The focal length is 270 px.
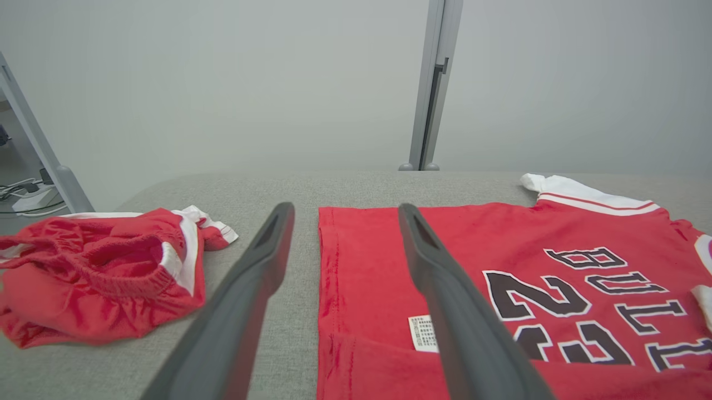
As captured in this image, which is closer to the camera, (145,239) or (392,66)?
(145,239)

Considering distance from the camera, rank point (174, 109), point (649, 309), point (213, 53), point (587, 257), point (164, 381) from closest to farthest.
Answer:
point (164, 381) → point (649, 309) → point (587, 257) → point (213, 53) → point (174, 109)

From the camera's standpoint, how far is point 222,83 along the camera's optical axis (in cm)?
61.9

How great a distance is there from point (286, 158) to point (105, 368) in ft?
1.910

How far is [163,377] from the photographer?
49 mm

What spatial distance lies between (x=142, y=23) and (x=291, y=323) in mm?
695

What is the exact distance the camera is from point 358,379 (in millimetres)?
169

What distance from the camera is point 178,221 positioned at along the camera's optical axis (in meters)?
0.252

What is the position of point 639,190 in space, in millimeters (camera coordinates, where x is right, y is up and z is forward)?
(431, 5, 393)

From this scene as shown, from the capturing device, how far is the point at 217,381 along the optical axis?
0.165 ft

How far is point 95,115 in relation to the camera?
65.2cm

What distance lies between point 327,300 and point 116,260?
0.187m

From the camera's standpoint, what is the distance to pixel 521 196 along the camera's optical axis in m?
0.365

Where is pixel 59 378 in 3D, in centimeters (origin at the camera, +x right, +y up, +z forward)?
(-21.0, -13.2, 17.8)

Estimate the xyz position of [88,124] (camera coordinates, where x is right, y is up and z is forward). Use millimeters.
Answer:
(-678, 176, 665)

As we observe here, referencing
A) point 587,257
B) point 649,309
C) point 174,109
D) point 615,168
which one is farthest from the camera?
point 615,168

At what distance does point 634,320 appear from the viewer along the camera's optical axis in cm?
20.0

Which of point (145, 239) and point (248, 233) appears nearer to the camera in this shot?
point (145, 239)

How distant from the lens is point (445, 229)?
0.967ft

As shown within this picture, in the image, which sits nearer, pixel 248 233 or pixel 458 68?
pixel 248 233

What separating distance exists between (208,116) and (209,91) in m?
0.062

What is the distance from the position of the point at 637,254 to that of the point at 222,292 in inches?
14.41

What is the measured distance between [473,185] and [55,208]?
4.460 ft
